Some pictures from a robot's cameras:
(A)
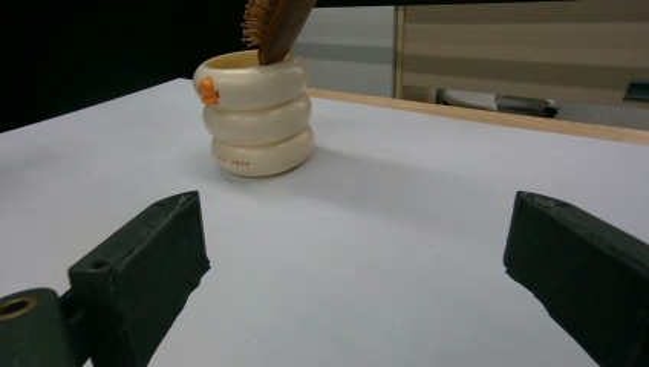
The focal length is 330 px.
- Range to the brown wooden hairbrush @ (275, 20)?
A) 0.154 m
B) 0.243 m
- B
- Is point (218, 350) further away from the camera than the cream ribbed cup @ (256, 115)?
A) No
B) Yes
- A
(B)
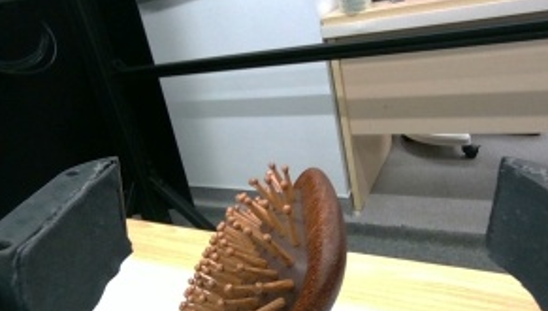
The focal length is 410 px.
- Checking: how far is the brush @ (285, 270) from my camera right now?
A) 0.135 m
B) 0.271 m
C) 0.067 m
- A
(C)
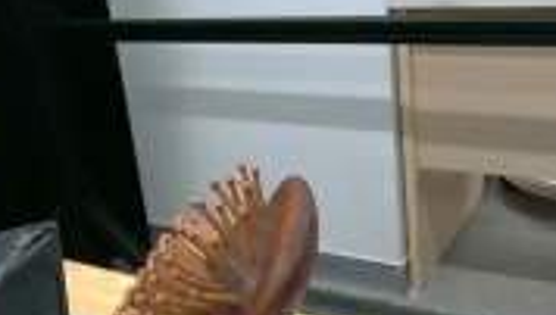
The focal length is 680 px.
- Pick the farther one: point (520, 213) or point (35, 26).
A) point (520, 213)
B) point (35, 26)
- A
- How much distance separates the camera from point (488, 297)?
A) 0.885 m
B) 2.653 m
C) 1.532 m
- C
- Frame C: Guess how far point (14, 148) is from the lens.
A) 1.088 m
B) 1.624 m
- B
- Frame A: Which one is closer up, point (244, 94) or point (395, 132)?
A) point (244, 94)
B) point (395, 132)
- A
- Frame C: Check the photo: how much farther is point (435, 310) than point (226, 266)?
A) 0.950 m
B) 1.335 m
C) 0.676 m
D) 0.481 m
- B
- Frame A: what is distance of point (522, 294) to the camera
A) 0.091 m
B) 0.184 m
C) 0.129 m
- B
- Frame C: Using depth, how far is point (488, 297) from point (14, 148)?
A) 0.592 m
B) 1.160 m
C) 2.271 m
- B
